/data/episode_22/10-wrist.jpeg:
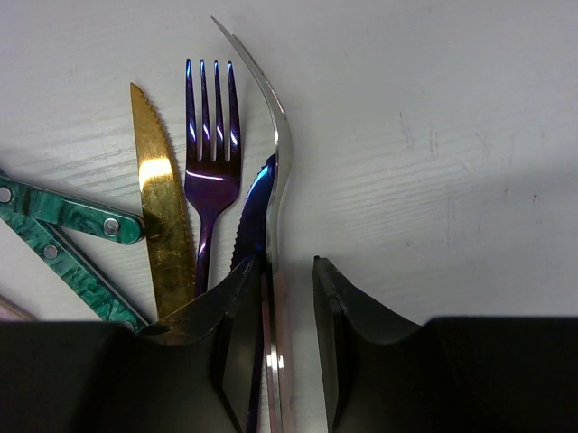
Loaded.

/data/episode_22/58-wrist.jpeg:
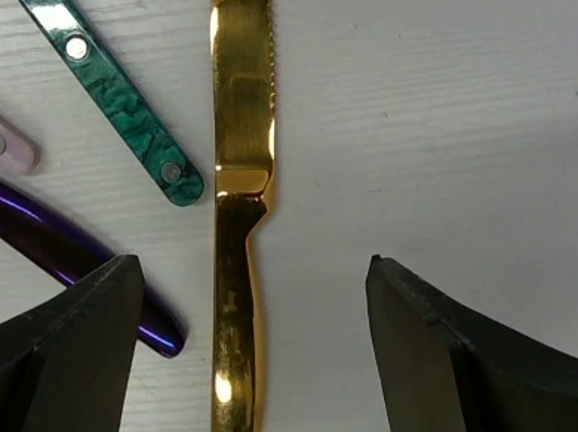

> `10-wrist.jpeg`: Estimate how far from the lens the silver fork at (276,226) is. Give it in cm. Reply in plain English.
Roughly 15 cm from the viewpoint.
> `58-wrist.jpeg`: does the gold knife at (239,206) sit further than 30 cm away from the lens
No
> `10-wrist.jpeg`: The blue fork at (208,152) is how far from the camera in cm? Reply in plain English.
15 cm from the camera.
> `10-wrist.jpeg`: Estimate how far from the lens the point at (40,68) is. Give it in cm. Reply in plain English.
Roughly 15 cm from the viewpoint.
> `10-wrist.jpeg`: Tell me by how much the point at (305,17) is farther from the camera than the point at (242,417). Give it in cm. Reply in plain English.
Around 5 cm deeper.
